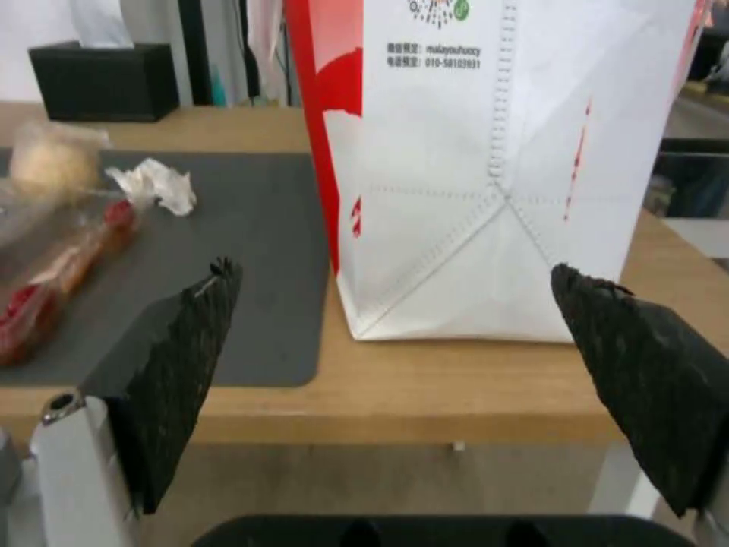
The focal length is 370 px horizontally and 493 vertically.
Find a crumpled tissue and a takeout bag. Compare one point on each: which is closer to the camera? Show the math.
Crumpled tissue: at (154, 184), depth ≈ 43.8 cm
Takeout bag: at (486, 174), depth ≈ 24.5 cm
Depths: 24.5 < 43.8
Answer: takeout bag
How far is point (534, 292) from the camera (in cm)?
26.9
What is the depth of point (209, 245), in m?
0.40
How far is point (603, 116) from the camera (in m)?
0.23
